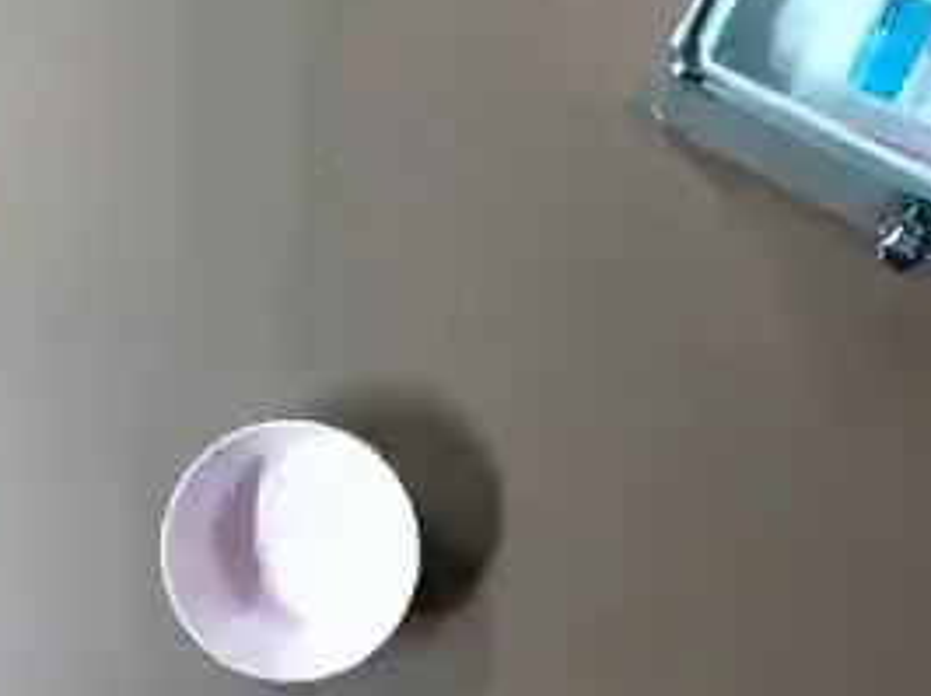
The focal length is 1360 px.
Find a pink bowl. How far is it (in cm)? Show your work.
Position in the image: (288, 526)
Edge pixels: (290, 421), (290, 680)
Size in pixels = 680 - 421 = 259 px
Physical size ~ 12.1 cm
Depth = focal length * physical size / size in pixels = 1360 * 12.1 / 259 = 63.5 cm
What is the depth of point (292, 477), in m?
0.664
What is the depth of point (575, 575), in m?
0.661
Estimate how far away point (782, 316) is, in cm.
65.9
